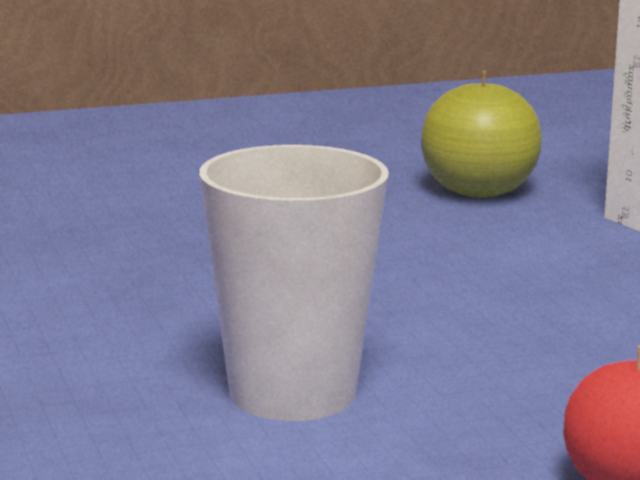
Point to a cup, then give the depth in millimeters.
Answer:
(293, 273), 751 millimeters

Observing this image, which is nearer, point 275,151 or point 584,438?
point 584,438

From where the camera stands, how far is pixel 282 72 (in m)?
1.367

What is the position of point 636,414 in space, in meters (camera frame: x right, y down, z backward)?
(0.131, 0.072, -0.688)

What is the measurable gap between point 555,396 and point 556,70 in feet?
2.234

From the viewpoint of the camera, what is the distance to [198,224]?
1.055 metres

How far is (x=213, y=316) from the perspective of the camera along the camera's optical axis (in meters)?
0.908

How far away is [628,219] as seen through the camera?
1.055 m

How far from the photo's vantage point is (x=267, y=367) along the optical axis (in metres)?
0.774

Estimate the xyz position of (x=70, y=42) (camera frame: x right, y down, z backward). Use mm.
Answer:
(-195, -155, -1301)

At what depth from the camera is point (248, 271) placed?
2.481 ft

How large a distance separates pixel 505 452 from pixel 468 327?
149mm

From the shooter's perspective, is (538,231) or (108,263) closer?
(108,263)

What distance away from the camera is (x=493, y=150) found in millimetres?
1072

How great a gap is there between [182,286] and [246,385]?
176 mm

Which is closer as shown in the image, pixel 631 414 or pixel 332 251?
pixel 631 414

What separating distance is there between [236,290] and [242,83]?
24.12 inches

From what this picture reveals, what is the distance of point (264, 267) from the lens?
752 mm
